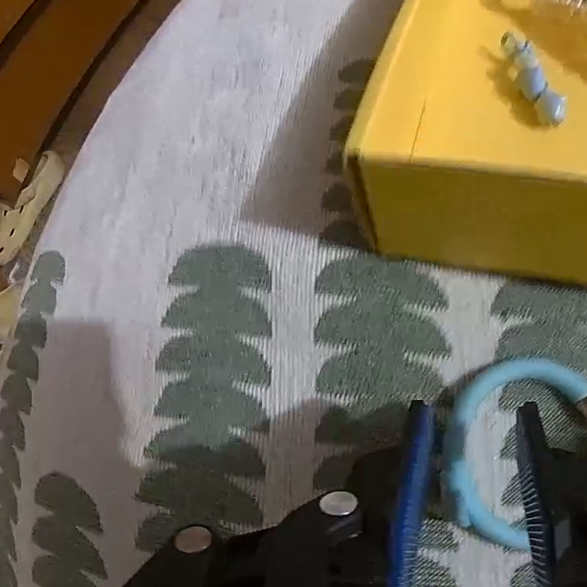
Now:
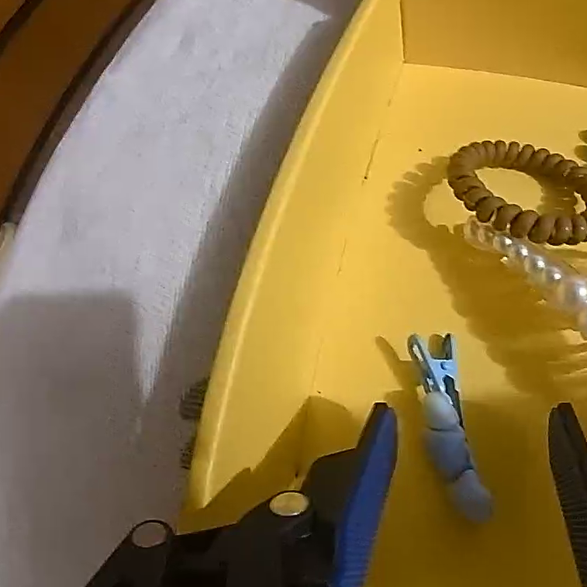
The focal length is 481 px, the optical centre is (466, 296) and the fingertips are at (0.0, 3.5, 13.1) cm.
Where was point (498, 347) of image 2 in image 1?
[555, 55]
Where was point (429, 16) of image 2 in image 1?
out of view
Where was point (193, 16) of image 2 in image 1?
out of view
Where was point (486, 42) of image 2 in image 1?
out of view
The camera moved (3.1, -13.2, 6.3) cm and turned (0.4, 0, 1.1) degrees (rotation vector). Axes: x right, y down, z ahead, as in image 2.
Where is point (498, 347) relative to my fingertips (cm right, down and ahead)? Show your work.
Same point in image 1: (555, 55)
Lens distortion: too large to triangulate
Depth: about 14.7 cm
Right of the camera = (x - centre x) * depth / focal length = (498 - 466) * 14.7 / 481 = 1.0 cm
Down from the camera = (y - centre y) * depth / focal length = (347 - 296) * 14.7 / 481 = 1.6 cm
From the fingertips = (right, down, depth) - fingertips = (1.0, 1.6, 14.7) - (0.0, 3.5, 13.1) = (1.0, -1.9, 1.6) cm
Between the fingers? no
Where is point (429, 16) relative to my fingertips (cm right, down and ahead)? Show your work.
Same point in image 1: out of view, so can't triangulate
Depth: about 17.7 cm
Right of the camera: about -1.6 cm
Down from the camera: about -11.7 cm
From the fingertips = (right, down, depth) - fingertips = (-1.6, -11.7, 17.7) - (0.0, 3.5, 13.1) = (-1.6, -15.2, 4.6) cm
Between the fingers? no
